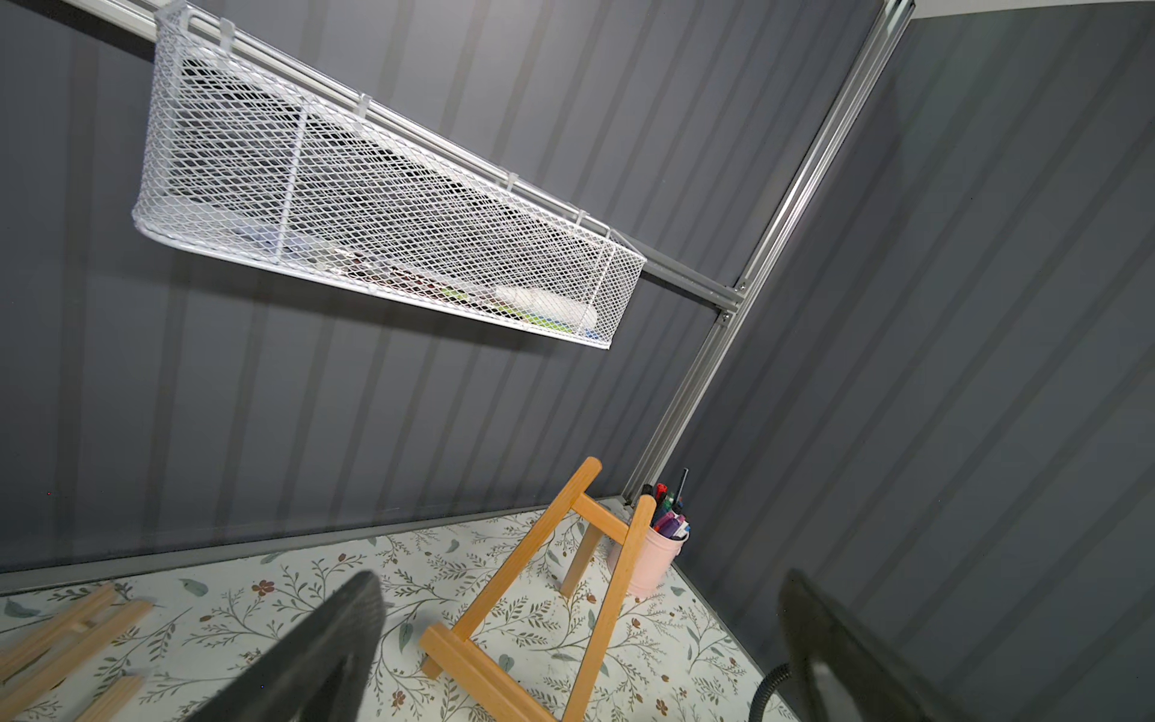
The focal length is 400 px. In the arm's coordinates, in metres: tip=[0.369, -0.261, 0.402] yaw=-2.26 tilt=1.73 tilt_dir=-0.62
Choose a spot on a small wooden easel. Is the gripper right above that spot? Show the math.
Small wooden easel: at (455, 655)
Spot straight below the gripper: below the image
Gap right in the image ≈ 0.005 m
Gap up in the image ≈ 0.227 m
Image right, in the arm's axes = (cos(yaw), sin(yaw)) = (cos(-2.26), sin(-2.26)) = (-0.636, -0.772)
Image up, in the arm's axes = (-sin(yaw), cos(yaw)) = (0.772, -0.636)
Move = gap right · image right + gap up · image up = 0.005 · (-0.636, -0.772) + 0.227 · (0.772, -0.636) = (0.172, -0.148) m
Goal = tip + move = (0.369, -0.261) + (0.172, -0.148) = (0.541, -0.409) m
Distance to move = √(0.172² + (-0.148)²) = 0.227 m
Lined up (within 0.02 m)? 0.227 ≥ 0.02, so no
